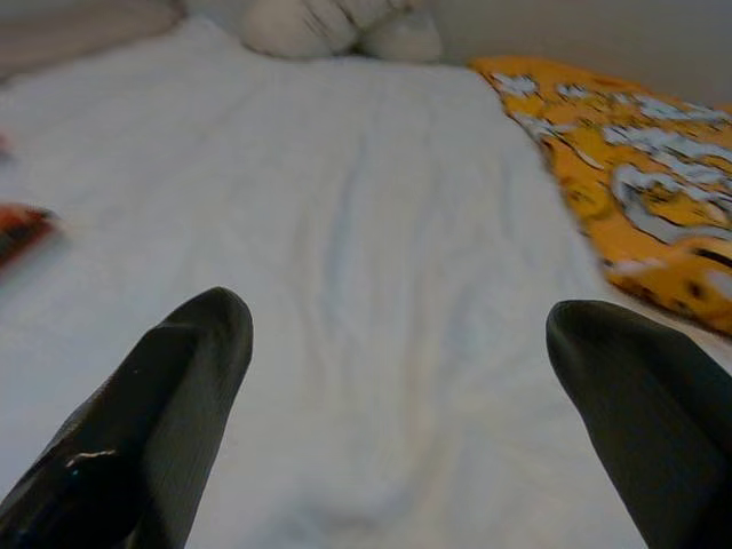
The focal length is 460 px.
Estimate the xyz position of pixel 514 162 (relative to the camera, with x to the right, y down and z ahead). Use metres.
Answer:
(0.198, -0.145, 0.614)

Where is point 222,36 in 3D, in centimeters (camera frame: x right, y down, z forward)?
(-32.9, -54.5, 106.4)

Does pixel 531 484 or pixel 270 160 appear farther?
pixel 270 160

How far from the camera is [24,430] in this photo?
24.2 cm

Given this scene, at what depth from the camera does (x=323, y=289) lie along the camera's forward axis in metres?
0.359

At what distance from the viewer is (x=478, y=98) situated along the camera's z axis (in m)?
0.851

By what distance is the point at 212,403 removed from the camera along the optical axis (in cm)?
8.0

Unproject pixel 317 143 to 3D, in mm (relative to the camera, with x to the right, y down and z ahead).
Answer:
(-62, -165, 597)

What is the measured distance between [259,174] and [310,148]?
0.102m

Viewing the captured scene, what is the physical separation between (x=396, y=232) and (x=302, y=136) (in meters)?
0.253

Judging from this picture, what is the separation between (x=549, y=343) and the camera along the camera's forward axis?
0.106 meters

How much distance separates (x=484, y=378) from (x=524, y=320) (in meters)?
0.073

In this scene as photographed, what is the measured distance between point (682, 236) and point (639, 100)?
2.242ft

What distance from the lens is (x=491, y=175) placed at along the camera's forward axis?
572 millimetres

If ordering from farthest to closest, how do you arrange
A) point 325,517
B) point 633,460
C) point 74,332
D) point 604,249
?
1. point 604,249
2. point 74,332
3. point 325,517
4. point 633,460

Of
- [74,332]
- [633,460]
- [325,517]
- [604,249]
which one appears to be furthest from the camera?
[604,249]

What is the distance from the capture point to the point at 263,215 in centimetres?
43.8

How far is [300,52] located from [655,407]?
1.005 m

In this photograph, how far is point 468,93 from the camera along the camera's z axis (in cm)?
87.1

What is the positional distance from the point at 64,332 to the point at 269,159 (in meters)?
0.310

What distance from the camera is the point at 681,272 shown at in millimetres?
360

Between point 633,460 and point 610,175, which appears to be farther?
point 610,175

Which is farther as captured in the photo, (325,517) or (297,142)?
(297,142)
